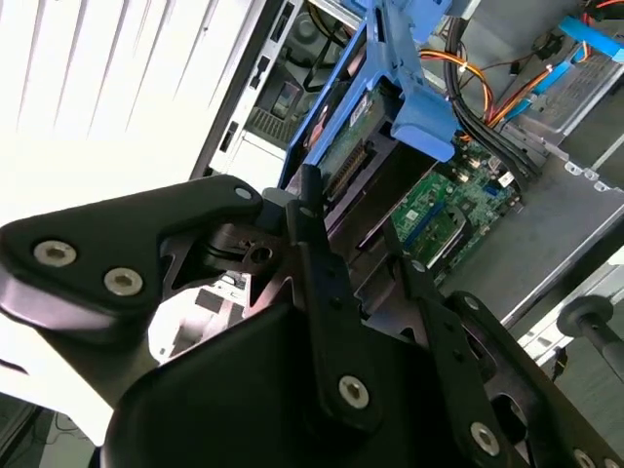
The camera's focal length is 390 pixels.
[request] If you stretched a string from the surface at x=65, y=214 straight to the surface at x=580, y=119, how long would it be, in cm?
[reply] about 36.5 centimeters
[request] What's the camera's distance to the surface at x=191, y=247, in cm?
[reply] about 10.0 centimeters
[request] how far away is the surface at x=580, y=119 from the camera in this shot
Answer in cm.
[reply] about 30.9 centimeters
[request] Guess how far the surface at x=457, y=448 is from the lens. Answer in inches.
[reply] about 2.6 inches
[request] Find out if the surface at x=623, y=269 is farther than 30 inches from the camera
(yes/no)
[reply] no
